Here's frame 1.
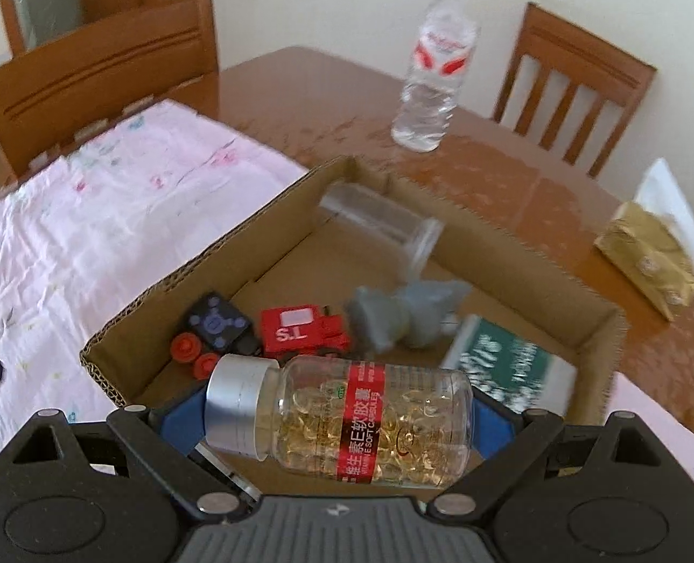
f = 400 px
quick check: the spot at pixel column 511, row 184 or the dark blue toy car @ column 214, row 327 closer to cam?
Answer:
the dark blue toy car @ column 214, row 327
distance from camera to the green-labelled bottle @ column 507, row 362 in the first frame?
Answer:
approx. 228mm
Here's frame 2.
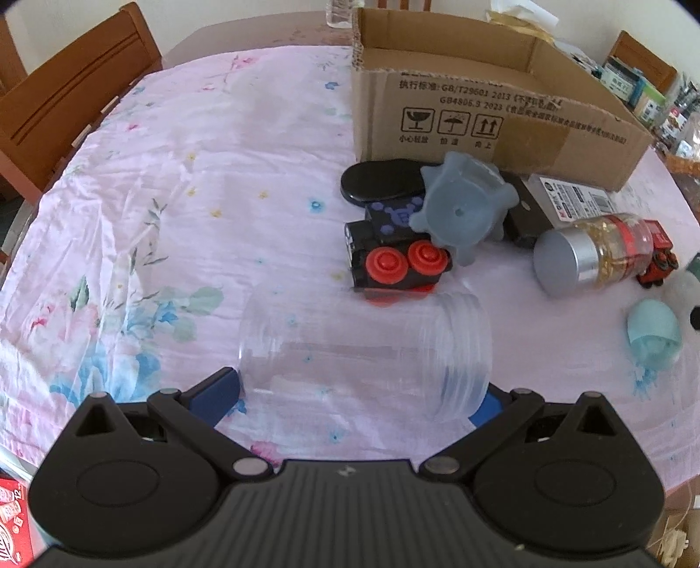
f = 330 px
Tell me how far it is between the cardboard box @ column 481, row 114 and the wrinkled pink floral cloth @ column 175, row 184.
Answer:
approx. 222mm
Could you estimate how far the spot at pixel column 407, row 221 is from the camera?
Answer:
approx. 161mm
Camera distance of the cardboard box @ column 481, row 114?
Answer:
approx. 174mm
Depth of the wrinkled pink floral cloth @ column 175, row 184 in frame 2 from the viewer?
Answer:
approx. 212mm
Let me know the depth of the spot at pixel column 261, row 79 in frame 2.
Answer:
approx. 295mm
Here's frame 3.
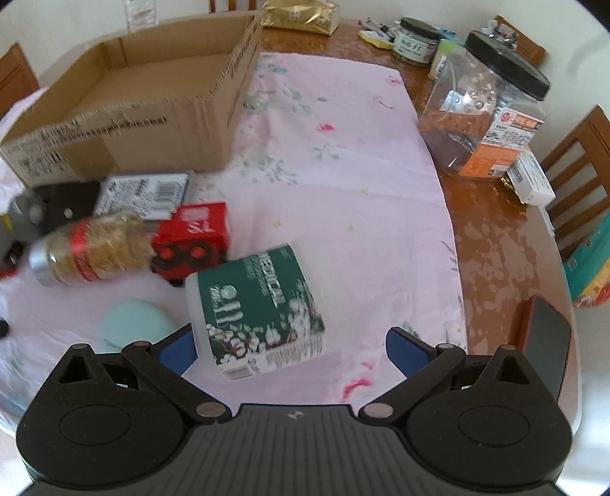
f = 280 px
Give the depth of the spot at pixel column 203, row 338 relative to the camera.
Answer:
approx. 113mm
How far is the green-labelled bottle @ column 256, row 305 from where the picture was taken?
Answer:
approx. 118mm
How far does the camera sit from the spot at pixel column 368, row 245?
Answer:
approx. 210mm
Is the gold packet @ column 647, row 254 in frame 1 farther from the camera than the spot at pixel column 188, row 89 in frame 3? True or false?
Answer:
true
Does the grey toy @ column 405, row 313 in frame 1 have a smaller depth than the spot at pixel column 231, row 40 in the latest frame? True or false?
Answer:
true
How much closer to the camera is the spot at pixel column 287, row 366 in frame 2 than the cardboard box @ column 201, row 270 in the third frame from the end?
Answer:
89mm
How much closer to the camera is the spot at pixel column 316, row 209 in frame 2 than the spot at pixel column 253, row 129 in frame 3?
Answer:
53mm
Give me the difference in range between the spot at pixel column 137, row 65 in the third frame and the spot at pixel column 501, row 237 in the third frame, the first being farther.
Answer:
approx. 74mm
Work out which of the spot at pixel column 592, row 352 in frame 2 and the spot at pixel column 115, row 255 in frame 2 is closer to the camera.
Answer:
the spot at pixel column 592, row 352 in frame 2
